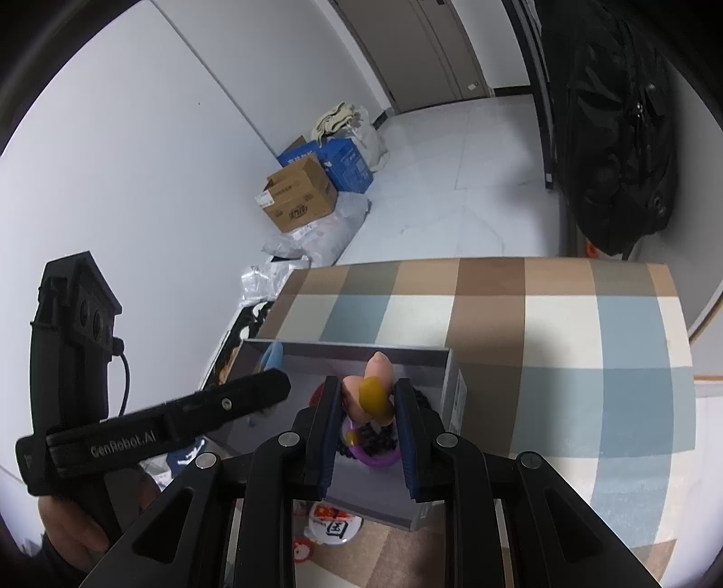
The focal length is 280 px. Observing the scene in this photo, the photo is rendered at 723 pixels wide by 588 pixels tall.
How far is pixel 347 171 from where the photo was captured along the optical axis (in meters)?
1.159

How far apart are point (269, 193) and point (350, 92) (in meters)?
1.301

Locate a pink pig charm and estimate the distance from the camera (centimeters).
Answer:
(377,369), 12.0 centimeters

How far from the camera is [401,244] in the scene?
0.964 metres

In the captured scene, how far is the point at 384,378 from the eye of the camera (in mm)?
118

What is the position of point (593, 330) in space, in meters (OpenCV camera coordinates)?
(0.165, 0.012, 0.157)

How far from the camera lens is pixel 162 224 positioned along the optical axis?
744mm

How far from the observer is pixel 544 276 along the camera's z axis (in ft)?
0.661

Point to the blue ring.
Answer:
(274, 355)

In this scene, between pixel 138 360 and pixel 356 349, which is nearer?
pixel 356 349

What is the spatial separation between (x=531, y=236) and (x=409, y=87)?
1887mm

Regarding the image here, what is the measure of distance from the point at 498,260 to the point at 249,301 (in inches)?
40.03

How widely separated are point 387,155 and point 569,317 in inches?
62.55

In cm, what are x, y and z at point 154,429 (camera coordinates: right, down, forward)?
(-8.0, 4.2, 7.4)

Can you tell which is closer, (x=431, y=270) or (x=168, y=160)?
(x=431, y=270)

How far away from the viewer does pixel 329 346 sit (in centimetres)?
18.5

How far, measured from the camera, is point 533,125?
107.8 centimetres

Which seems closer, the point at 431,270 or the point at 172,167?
the point at 431,270

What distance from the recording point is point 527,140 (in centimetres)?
101.3
